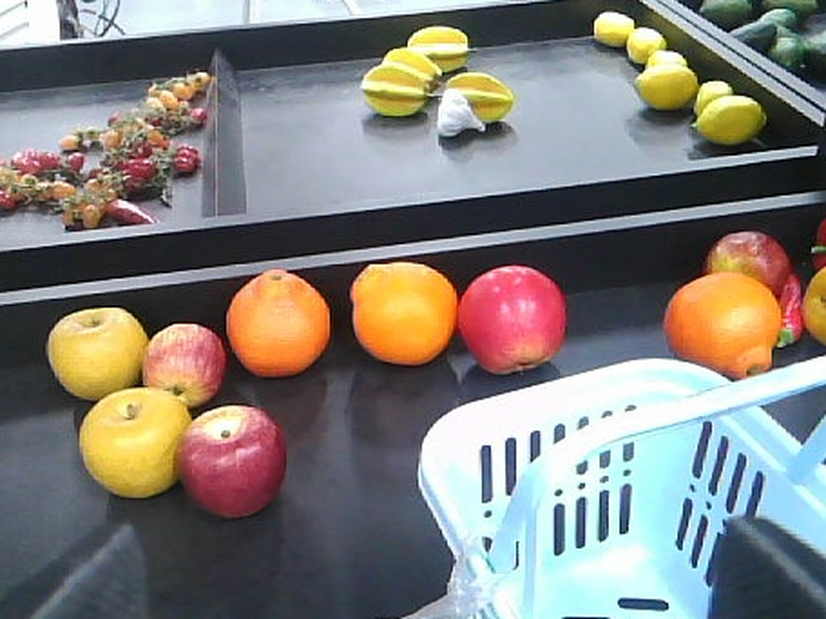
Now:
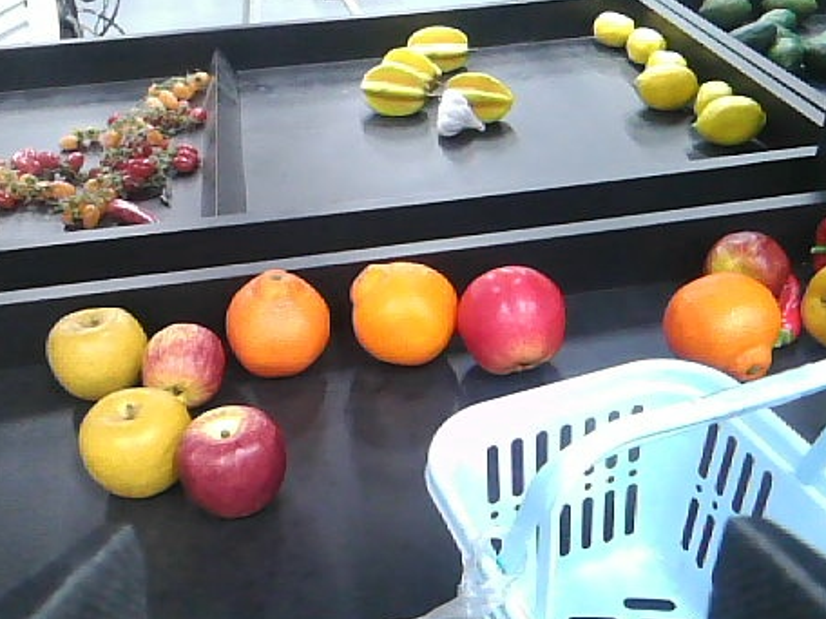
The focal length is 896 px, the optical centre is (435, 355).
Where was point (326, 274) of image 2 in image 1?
[327, 274]
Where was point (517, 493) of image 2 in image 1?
[509, 492]
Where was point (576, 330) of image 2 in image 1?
[578, 330]
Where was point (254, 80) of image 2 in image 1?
[254, 80]
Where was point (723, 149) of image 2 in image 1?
[723, 148]
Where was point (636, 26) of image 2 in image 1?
[636, 26]
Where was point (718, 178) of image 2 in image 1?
[718, 178]
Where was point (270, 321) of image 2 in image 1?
[271, 321]
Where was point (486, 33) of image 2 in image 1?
[486, 33]
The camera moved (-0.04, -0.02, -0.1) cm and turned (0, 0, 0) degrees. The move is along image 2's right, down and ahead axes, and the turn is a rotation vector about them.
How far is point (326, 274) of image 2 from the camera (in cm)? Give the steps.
Match in image 1: (327, 274)
Lens distortion: small
With the camera's turn undone = (327, 274) rotated by (0, 0, 0) degrees = (327, 274)
Disparity in x = 327 - 326 = 1 px, too small to triangulate
Depth by eye ≈ 83.3 cm
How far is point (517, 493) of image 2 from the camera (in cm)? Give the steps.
Match in image 1: (509, 492)
Lens distortion: small
With the camera's turn undone = (509, 492) rotated by (0, 0, 0) degrees = (509, 492)
Disparity in x = 509 - 517 = -8 px, too small to triangulate
Depth by eye ≈ 56.4 cm
